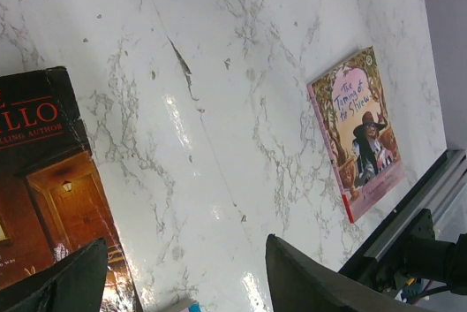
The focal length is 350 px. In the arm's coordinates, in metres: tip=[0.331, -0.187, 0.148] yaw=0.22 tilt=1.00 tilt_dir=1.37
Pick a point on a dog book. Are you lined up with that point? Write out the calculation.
Dog book: at (348, 95)
Going straight down, the gripper lands at: (103, 227)
Offset right in the picture ≈ 0.326 m
Offset up in the picture ≈ 0.152 m
Picture right, in the arm's axes = (cos(yaw), sin(yaw)) = (cos(0.22), sin(0.22)) = (0.976, 0.218)
Picture up, in the arm's axes = (-sin(yaw), cos(yaw)) = (-0.218, 0.976)
Move = offset right × picture right + offset up × picture up = 0.326 × (0.976, 0.218) + 0.152 × (-0.218, 0.976) = (0.285, 0.219) m
Goal = tip + move = (0.331, -0.187) + (0.285, 0.219) = (0.616, 0.032) m
Length of the move = √(0.285² + 0.219²) = 0.359 m
Lined up (within 0.02 m)? 0.359 ≥ 0.02, so no
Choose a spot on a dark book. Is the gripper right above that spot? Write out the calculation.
Dark book: at (3, 192)
Going straight down, the gripper lands at: (103, 227)
Offset right in the picture ≈ -0.062 m
Offset up in the picture ≈ 0.024 m
Picture right, in the arm's axes = (cos(yaw), sin(yaw)) = (cos(0.22), sin(0.22)) = (0.976, 0.218)
Picture up, in the arm's axes = (-sin(yaw), cos(yaw)) = (-0.218, 0.976)
Move = offset right × picture right + offset up × picture up = -0.062 × (0.976, 0.218) + 0.024 × (-0.218, 0.976) = (-0.066, 0.010) m
Goal = tip + move = (0.331, -0.187) + (-0.066, 0.010) = (0.265, -0.177) m
Length of the move = √((-0.066)² + 0.010²) = 0.067 m
Lined up (within 0.02 m)? 0.067 ≥ 0.02, so no
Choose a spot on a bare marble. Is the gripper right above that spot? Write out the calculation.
Bare marble: at (191, 77)
Going straight down, the gripper lands at: (103, 227)
Offset right in the picture ≈ 0.090 m
Offset up in the picture ≈ 0.129 m
Picture right, in the arm's axes = (cos(yaw), sin(yaw)) = (cos(0.22), sin(0.22)) = (0.976, 0.218)
Picture up, in the arm's axes = (-sin(yaw), cos(yaw)) = (-0.218, 0.976)
Move = offset right × picture right + offset up × picture up = 0.090 × (0.976, 0.218) + 0.129 × (-0.218, 0.976) = (0.060, 0.146) m
Goal = tip + move = (0.331, -0.187) + (0.060, 0.146) = (0.391, -0.041) m
Length of the move = √(0.060² + 0.146²) = 0.158 m
Lined up (within 0.02 m)? 0.158 ≥ 0.02, so no
